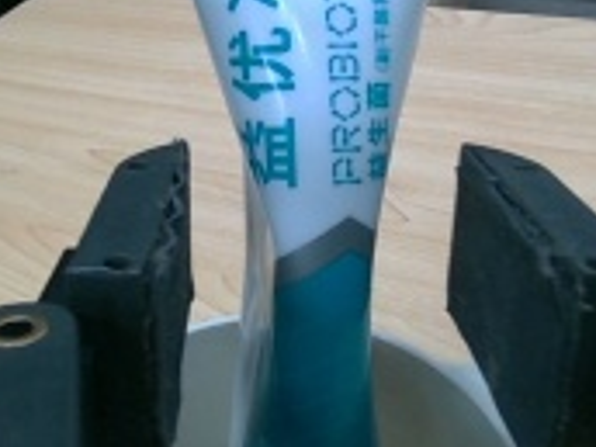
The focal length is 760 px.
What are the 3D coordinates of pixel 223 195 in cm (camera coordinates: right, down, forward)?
(-3.2, -1.2, 32.0)

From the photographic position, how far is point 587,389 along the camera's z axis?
2.95 inches

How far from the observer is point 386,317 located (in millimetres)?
262

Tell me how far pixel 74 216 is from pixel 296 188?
0.259 m

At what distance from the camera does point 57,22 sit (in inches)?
18.76

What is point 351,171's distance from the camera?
3.01 inches

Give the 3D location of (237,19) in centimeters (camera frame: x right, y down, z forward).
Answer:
(-0.6, -2.0, 7.3)

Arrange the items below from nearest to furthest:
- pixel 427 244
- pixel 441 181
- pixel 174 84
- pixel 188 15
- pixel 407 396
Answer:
pixel 407 396, pixel 427 244, pixel 441 181, pixel 174 84, pixel 188 15

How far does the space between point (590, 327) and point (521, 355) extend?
0.49 inches

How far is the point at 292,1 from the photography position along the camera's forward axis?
72mm

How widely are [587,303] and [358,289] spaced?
0.072 feet

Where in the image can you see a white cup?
(462,431)

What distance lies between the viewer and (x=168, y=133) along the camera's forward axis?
362mm

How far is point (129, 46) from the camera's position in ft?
1.441

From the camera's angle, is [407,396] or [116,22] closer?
[407,396]

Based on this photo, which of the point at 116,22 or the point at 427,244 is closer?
the point at 427,244

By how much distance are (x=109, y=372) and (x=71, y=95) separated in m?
0.353

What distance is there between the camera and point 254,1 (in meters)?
0.072
